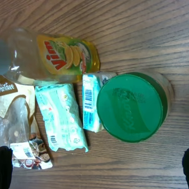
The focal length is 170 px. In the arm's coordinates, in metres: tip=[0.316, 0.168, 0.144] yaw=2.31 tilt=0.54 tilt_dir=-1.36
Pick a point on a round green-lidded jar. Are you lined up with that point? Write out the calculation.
Round green-lidded jar: pixel (132, 107)
Spot straight below the gripper: (137, 120)
Gap right in the picture ~ -0.005 m
Gap up in the picture ~ 0.012 m
Picture right, in the arm's axes = (cos(yaw), sin(yaw)) = (cos(2.31), sin(2.31)) = (-0.674, 0.739)
Picture up, in the arm's axes = (-sin(yaw), cos(yaw)) = (-0.739, -0.674)
Move = gap right * picture right + gap up * picture up = -0.005 * (-0.674, 0.739) + 0.012 * (-0.739, -0.674) = (-0.005, -0.012) m
Goal = tip + move = (0.316, 0.168) + (-0.005, -0.012) = (0.311, 0.156) m
Distance to move = sqrt((-0.005)**2 + (-0.012)**2) = 0.013 m
Lined up (within 0.02 m)? 0.013 < 0.02, so yes
